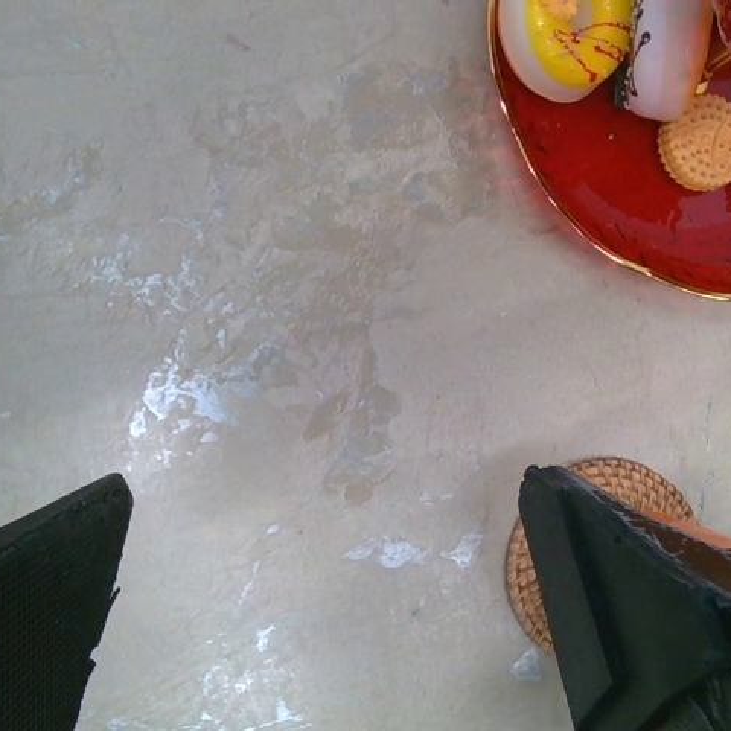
**Question:** what is distance of the yellow glazed pastry located at (562, 40) to the camera
No need to be exact. Say it as you would aloud.
**Answer:** twenty-eight centimetres

**Question:** You're trying to reach the yellow glazed pastry located at (562, 40). Move left or right?
**Answer:** right

